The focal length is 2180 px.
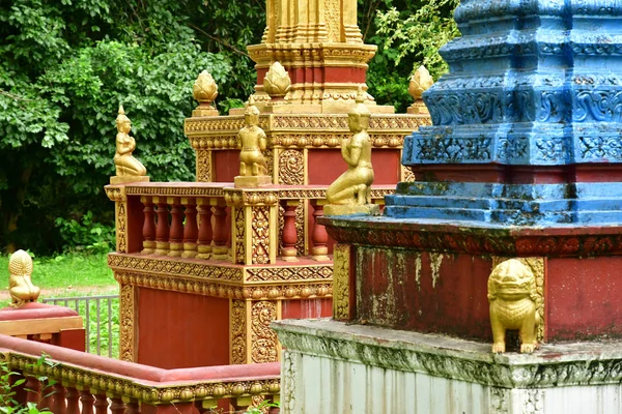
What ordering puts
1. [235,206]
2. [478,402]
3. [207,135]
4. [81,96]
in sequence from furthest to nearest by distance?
[81,96], [207,135], [235,206], [478,402]

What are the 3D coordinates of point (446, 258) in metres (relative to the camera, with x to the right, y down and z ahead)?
(0.47, 0.18, 7.63)

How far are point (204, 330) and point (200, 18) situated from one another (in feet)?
76.0

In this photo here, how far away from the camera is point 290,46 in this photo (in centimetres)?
1666

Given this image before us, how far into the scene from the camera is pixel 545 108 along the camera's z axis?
25.2ft

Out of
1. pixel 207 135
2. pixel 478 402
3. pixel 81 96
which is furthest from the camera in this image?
pixel 81 96

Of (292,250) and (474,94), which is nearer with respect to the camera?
(474,94)

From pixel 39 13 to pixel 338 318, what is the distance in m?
23.7

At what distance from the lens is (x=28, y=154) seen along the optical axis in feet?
109

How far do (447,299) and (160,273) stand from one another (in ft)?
24.2

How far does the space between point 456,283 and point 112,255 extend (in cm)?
831

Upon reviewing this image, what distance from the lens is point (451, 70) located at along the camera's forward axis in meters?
8.38

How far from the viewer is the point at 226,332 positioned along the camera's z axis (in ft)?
46.3

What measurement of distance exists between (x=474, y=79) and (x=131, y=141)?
8346 millimetres

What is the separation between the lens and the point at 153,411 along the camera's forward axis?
31.7 feet

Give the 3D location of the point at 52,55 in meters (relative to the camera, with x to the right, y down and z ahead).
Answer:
(-3.78, -2.22, 31.91)

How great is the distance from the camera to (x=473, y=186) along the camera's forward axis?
780 centimetres

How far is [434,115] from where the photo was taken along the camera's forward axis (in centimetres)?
833

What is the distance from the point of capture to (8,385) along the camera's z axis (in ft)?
37.5

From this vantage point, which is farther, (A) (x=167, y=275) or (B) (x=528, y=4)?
(A) (x=167, y=275)

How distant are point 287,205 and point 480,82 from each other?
6.29m

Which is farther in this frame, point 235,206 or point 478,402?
point 235,206

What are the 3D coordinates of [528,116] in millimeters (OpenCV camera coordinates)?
(768, -321, 7716)
